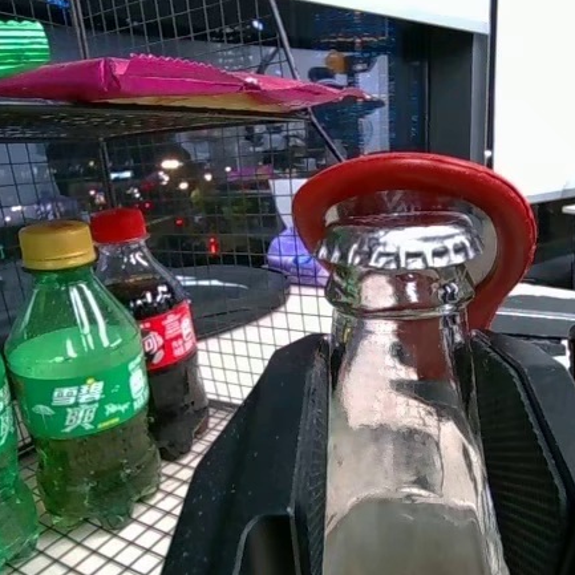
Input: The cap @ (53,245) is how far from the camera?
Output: 23.8 centimetres.
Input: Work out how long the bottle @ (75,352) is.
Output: 16.1 centimetres.
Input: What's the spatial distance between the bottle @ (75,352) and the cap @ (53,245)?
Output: 5.0 centimetres.
